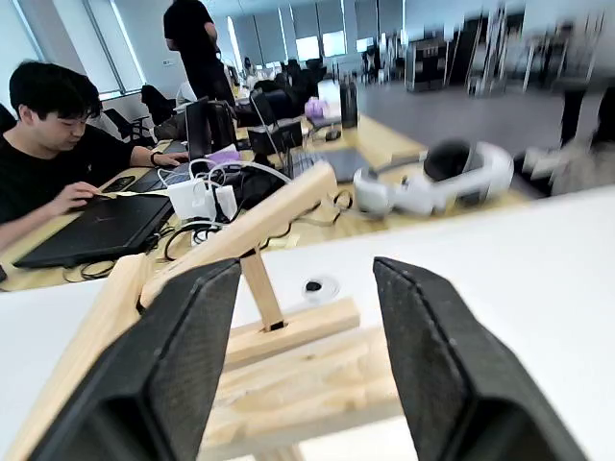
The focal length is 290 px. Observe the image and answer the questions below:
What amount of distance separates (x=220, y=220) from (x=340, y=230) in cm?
25.6

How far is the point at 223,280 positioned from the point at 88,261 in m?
0.672

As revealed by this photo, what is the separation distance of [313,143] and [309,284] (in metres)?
0.967

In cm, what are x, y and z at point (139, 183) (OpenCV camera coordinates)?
(-58.9, -22.5, 103.1)

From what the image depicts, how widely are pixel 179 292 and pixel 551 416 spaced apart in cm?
7.4

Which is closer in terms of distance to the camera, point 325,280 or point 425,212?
point 325,280

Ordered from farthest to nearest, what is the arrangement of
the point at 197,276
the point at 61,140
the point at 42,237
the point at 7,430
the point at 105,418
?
the point at 61,140
the point at 42,237
the point at 7,430
the point at 197,276
the point at 105,418

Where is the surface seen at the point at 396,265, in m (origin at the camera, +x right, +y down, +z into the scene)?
(0.026, 0.005, 0.084)

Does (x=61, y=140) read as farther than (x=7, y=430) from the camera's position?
Yes

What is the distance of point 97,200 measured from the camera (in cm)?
91.1

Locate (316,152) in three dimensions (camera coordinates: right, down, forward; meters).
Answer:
(0.036, -0.357, 1.089)

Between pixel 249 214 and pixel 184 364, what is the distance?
0.118 meters

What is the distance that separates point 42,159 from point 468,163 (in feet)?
4.104

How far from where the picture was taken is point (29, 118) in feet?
2.859

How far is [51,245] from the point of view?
64.4cm

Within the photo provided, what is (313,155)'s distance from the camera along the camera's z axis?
1067 millimetres

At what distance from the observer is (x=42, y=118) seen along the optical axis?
2.889 feet

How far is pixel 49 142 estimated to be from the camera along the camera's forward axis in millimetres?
931

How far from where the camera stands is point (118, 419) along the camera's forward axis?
0.051 metres

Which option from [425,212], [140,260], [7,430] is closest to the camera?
[140,260]

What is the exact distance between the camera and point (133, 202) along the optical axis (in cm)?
83.1

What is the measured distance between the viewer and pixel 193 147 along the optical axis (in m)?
0.935

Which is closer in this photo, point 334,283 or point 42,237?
point 334,283
